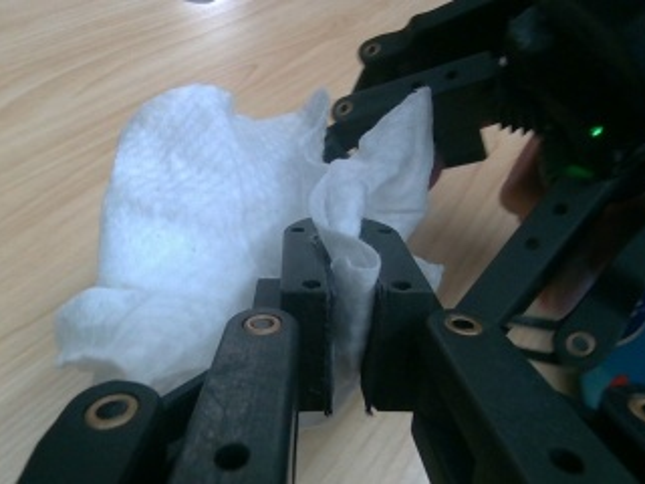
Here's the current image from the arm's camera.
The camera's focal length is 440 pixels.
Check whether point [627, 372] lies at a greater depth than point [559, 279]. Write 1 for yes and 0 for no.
1
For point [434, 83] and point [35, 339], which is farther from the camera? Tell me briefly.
Point [35, 339] is more distant.
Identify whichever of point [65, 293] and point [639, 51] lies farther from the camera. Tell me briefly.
It's point [65, 293].
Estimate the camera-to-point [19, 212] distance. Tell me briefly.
I'd say 197 mm.
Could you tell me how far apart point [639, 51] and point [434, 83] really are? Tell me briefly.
approx 51 mm
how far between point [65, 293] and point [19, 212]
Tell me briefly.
Approximately 52 mm.
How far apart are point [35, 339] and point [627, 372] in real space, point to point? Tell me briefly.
Approximately 229 mm.
